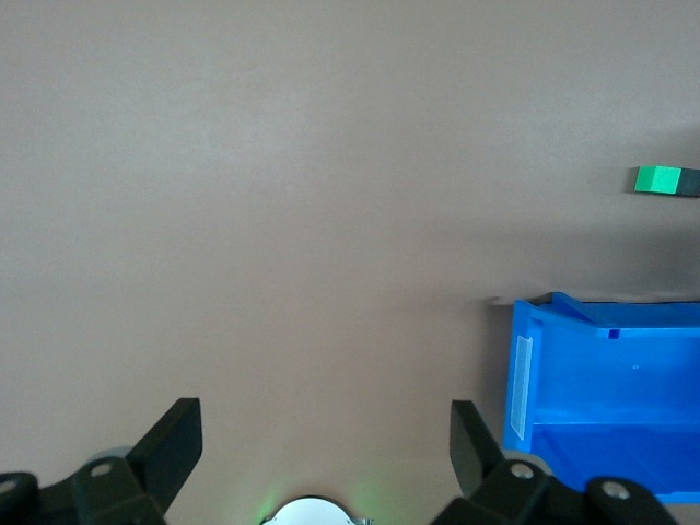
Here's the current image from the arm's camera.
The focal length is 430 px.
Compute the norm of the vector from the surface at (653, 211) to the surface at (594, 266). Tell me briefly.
Looks like 11.2cm.

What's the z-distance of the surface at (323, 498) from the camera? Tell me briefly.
Estimated at 72.3cm.

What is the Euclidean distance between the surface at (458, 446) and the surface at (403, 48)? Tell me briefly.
Close to 56.2cm.

